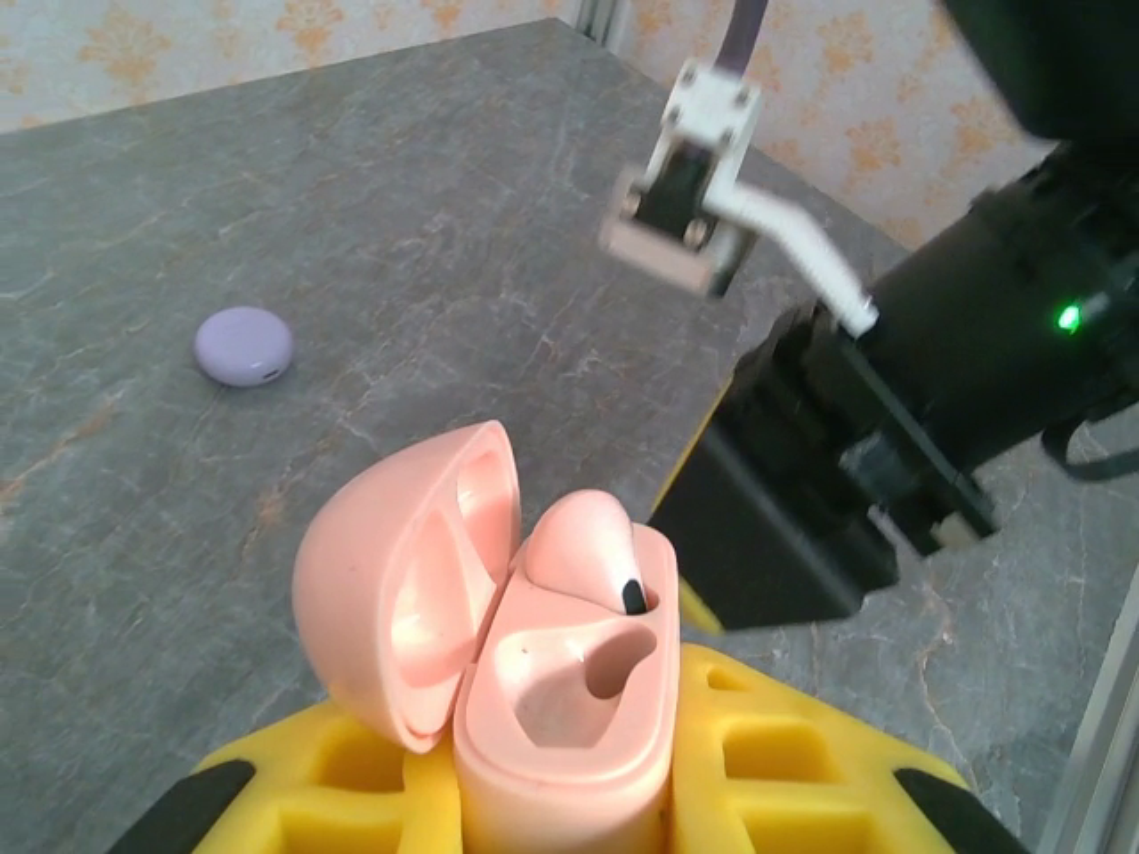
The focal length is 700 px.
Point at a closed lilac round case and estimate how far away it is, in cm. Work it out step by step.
Pixel: (242, 344)
Opposite edges: (193, 346), (292, 346)
Size in pixels = 292 − 193 = 99 px
Real size ≈ 4.9 cm
Depth = focal length × real size ÷ size in pixels = 700 × 4.9 ÷ 99 = 34.6 cm
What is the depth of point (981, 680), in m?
0.367
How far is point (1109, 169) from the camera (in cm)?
14.9
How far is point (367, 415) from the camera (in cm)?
38.3
